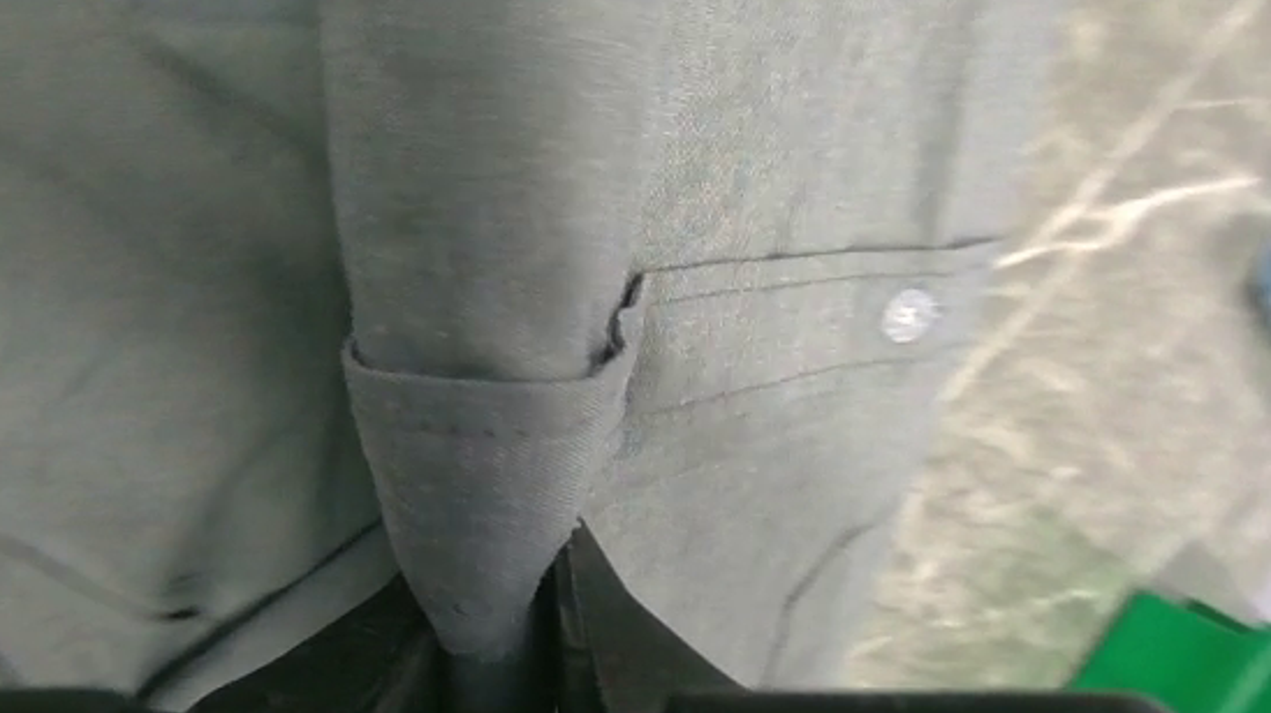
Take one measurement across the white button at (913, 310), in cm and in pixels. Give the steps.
Real span ≈ 1.8 cm
Edge pixels: (888, 337), (930, 294)
Span in pixels = √((930 - 888)² + (337 - 294)²) = 60 px
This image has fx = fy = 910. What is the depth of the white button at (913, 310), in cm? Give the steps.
Depth = focal length · real span / span in pixels = 910 · 1.8 / 60 = 27.3 cm
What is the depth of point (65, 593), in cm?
16.7
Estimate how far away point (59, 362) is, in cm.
15.0
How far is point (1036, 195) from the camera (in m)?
0.275
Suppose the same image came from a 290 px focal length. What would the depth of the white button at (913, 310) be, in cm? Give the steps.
Depth = focal length · real span / span in pixels = 290 · 1.8 / 60 = 8.7 cm
